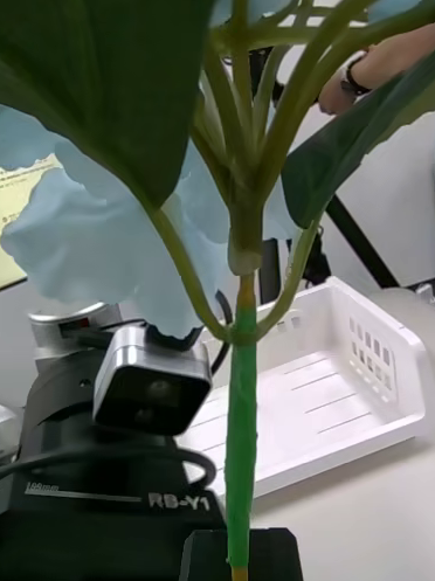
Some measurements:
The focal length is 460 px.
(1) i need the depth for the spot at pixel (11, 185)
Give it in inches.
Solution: Around 61.3 inches.
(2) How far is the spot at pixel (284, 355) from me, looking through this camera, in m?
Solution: Depth: 0.739 meters.
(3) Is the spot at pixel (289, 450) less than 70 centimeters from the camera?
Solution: Yes.
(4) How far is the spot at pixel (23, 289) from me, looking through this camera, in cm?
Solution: I'd estimate 219.3 centimeters.
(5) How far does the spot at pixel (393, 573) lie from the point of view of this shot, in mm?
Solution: 389 millimeters.
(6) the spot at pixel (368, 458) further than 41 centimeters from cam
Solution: Yes.
